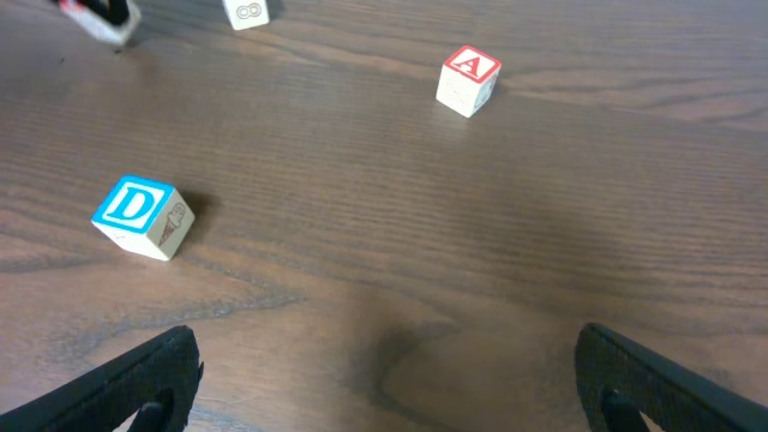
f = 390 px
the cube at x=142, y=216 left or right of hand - Left.
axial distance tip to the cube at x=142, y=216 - 9.9cm.
